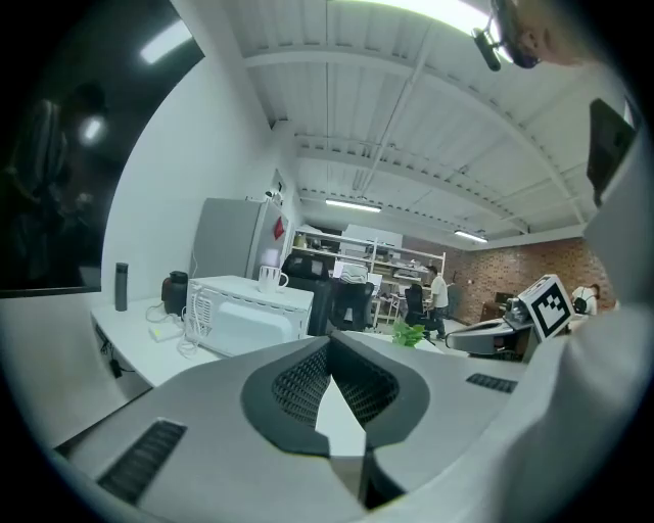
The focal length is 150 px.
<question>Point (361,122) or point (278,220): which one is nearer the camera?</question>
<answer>Point (278,220)</answer>
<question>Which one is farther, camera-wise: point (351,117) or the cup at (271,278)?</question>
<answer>Point (351,117)</answer>
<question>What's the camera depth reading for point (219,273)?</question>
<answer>91.3 cm</answer>
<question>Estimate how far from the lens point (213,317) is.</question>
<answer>43.0 cm</answer>
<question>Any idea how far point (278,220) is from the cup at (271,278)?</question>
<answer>75.7 cm</answer>
